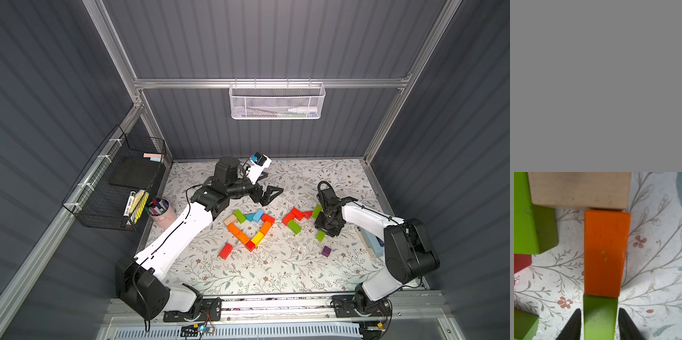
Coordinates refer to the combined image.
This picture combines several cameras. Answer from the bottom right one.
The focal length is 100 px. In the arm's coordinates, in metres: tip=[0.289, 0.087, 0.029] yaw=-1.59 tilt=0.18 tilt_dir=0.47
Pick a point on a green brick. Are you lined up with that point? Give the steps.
Green brick: pixel (599, 321)
Going straight down, the gripper lands at: (601, 314)
Gap right in the image ≈ -0.001 m
Gap up in the image ≈ 0.001 m
Image right, in the arm's axes = (cos(yaw), sin(yaw)) = (cos(-1.59), sin(-1.59)) = (-0.019, -1.000)
Image up, in the arm's axes = (-sin(yaw), cos(yaw)) = (1.000, -0.019)
Move = gap right · image right + gap up · image up = -0.001 · (-0.019, -1.000) + 0.001 · (1.000, -0.019) = (0.001, 0.001) m
Target = tip + move = (0.289, 0.087) + (0.001, 0.001) = (0.290, 0.088) m
Length of the move = √(0.001² + 0.001²) = 0.001 m
Lined up (within 0.02 m)? 0.001 < 0.02, so yes
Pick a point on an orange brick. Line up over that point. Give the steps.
Orange brick: pixel (605, 254)
Going straight down, the gripper lands at: (601, 314)
Gap right in the image ≈ 0.002 m
Gap up in the image ≈ 0.059 m
Image right, in the arm's axes = (cos(yaw), sin(yaw)) = (cos(-1.59), sin(-1.59)) = (-0.019, -1.000)
Image up, in the arm's axes = (-sin(yaw), cos(yaw)) = (1.000, -0.019)
Move = gap right · image right + gap up · image up = 0.002 · (-0.019, -1.000) + 0.059 · (1.000, -0.019) = (0.059, -0.003) m
Target = tip + move = (0.289, 0.087) + (0.059, -0.003) = (0.348, 0.084) m
Length of the move = √(0.059² + (-0.003)²) = 0.059 m
Lined up before moving (within 0.02 m)? 0.059 ≥ 0.02, so no
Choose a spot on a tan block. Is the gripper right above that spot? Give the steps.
Tan block: pixel (581, 188)
Going straight down, the gripper lands at: (601, 314)
Gap right in the image ≈ -0.013 m
Gap up in the image ≈ 0.096 m
Image right, in the arm's axes = (cos(yaw), sin(yaw)) = (cos(-1.59), sin(-1.59)) = (-0.019, -1.000)
Image up, in the arm's axes = (-sin(yaw), cos(yaw)) = (1.000, -0.019)
Move = gap right · image right + gap up · image up = -0.013 · (-0.019, -1.000) + 0.096 · (1.000, -0.019) = (0.096, 0.011) m
Target = tip + move = (0.289, 0.087) + (0.096, 0.011) = (0.385, 0.098) m
Length of the move = √(0.096² + 0.011²) = 0.097 m
Lined up (within 0.02 m)? 0.097 ≥ 0.02, so no
